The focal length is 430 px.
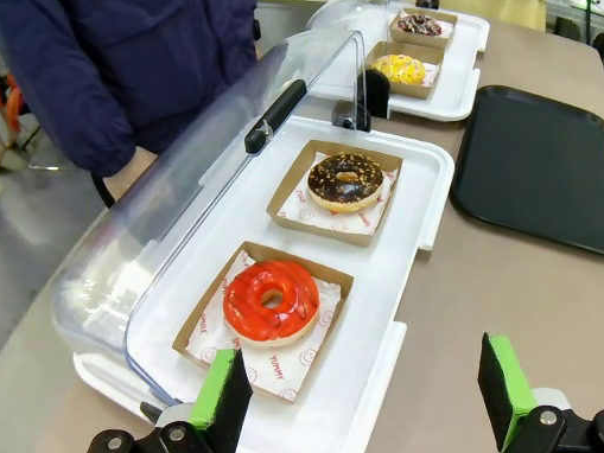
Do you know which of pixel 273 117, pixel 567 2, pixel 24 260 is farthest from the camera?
pixel 24 260

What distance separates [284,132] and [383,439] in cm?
44.7

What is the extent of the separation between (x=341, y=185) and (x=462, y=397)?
0.944 feet

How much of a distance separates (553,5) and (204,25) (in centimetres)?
128.8

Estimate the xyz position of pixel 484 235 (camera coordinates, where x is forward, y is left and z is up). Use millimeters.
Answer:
(494, -223, -11)

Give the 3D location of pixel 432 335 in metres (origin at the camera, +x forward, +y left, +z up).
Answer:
(0.416, -0.132, -0.111)

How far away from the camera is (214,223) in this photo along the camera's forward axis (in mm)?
535

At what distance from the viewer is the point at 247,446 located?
0.353 metres

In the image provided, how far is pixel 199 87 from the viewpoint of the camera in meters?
0.648

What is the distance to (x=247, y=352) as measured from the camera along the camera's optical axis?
1.356ft

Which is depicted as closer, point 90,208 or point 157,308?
point 157,308

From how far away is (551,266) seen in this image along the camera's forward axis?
454 millimetres

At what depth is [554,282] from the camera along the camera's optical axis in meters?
0.439

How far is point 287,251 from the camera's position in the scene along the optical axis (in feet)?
1.639

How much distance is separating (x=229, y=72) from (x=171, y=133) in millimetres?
143

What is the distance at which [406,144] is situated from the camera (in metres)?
0.581

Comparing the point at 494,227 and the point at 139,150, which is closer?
the point at 494,227

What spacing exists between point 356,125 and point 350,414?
379 millimetres

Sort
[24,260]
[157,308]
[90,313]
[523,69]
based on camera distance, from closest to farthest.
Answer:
[90,313] < [157,308] < [523,69] < [24,260]

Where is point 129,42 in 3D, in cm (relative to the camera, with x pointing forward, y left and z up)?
(53.6, 24.5, 25.7)

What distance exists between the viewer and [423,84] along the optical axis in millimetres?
697

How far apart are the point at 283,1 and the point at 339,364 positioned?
1.017m
